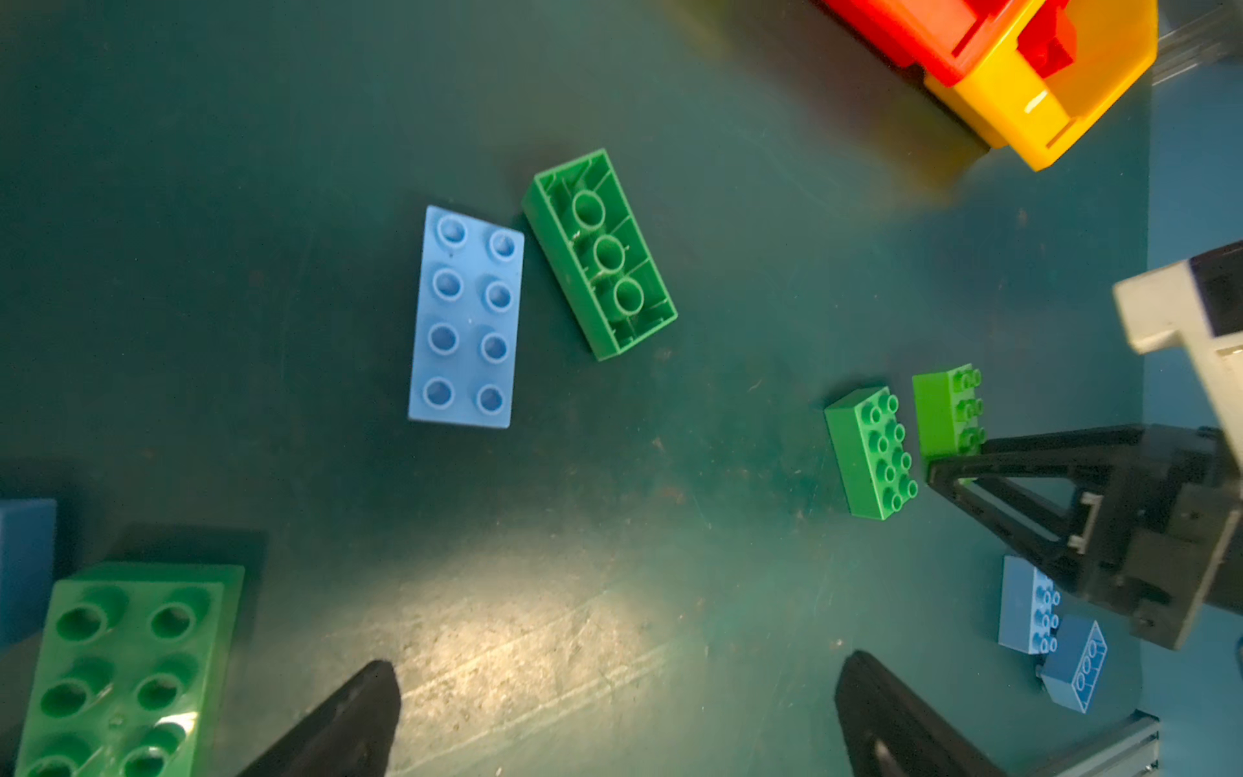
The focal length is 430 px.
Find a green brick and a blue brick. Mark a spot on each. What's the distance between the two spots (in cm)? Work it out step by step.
Green brick: at (576, 206), depth ≈ 16.1 cm
Blue brick: at (1072, 667), depth ≈ 34.4 cm
Difference in the image plane ≈ 46.0 cm
Depth difference = 34.4 - 16.1 = 18.3 cm
Distance = √(difference in the image plane² + depth difference²) = √(46.0² + 18.3²) = 49.5 cm
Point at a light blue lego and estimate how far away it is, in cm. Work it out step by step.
Pixel: (472, 252)
Edges: (458, 423), (476, 219)
Size in pixels = √((476 - 458)² + (423 - 219)²) = 205 px
True size ≈ 6.3 cm
Depth = focal length · true size / size in pixels = 430 · 6.3 / 205 = 13.2 cm
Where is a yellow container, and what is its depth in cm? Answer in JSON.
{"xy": [1025, 111], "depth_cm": 27.2}
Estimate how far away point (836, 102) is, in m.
0.253
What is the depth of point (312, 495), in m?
0.140
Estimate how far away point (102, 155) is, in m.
0.119
